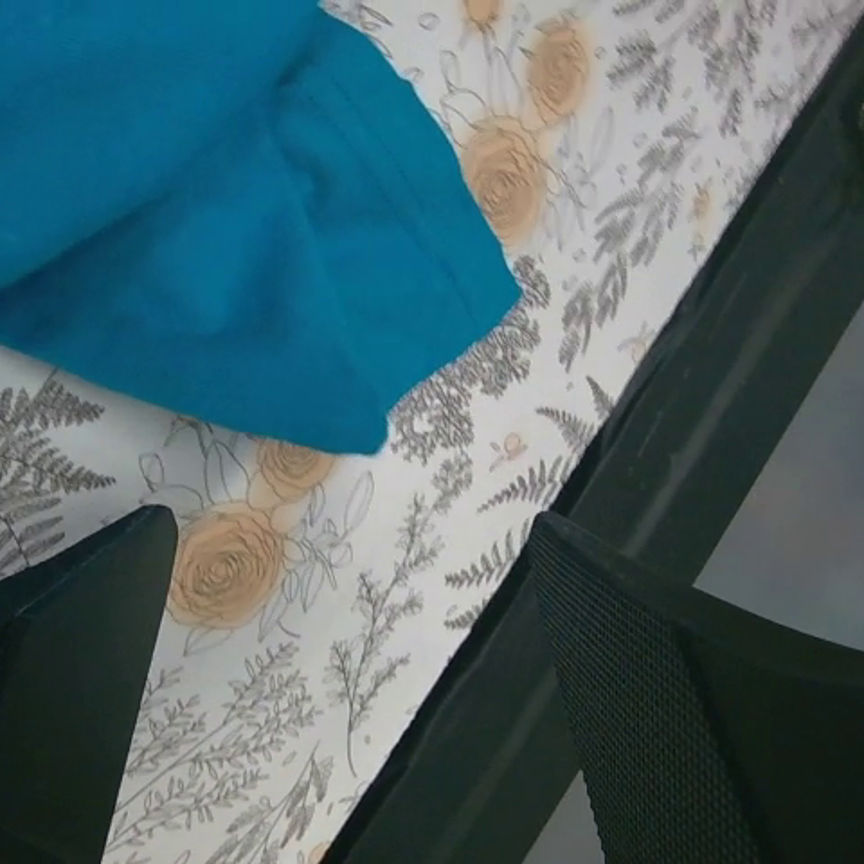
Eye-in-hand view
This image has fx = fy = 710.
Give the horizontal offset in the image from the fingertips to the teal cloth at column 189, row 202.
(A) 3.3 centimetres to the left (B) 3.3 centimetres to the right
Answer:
(A) 3.3 centimetres to the left
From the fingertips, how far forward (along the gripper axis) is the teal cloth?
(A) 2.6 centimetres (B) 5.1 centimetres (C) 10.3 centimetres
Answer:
(B) 5.1 centimetres
